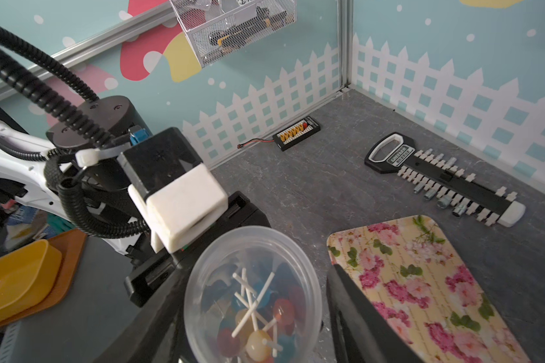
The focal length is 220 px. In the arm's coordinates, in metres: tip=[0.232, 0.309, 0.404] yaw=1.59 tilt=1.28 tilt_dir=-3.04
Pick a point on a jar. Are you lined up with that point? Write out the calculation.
Jar: at (252, 293)
Spot straight below the gripper: (259, 289)
Error right in the image ≈ -0.004 m
Error up in the image ≈ -0.001 m
Image right, in the arm's axes = (cos(yaw), sin(yaw)) = (cos(1.59), sin(1.59)) = (-0.019, 1.000)
Image up, in the arm's axes = (-sin(yaw), cos(yaw)) = (-1.000, -0.019)
Move = error right * image right + error up * image up = -0.004 * (-0.019, 1.000) + (-0.001) * (-1.000, -0.019) = (0.001, -0.004) m
New position = tip + move = (0.232, 0.309) + (0.001, -0.004) = (0.233, 0.305) m
Length of the move = sqrt(0.001^2 + (-0.004)^2) = 0.004 m
Lined up (within 0.02 m)? 0.004 < 0.02, so yes
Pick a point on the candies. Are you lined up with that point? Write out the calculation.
Candies: at (255, 320)
Spot straight below the gripper: (259, 289)
Error right in the image ≈ -0.002 m
Error up in the image ≈ -0.010 m
Image right, in the arm's axes = (cos(yaw), sin(yaw)) = (cos(1.59), sin(1.59)) = (-0.019, 1.000)
Image up, in the arm's axes = (-sin(yaw), cos(yaw)) = (-1.000, -0.019)
Move = error right * image right + error up * image up = -0.002 * (-0.019, 1.000) + (-0.010) * (-1.000, -0.019) = (0.010, -0.002) m
New position = tip + move = (0.232, 0.309) + (0.010, -0.002) = (0.242, 0.307) m
Length of the move = sqrt(0.010^2 + (-0.002)^2) = 0.010 m
Lined up (within 0.02 m)? 0.010 < 0.02, so yes
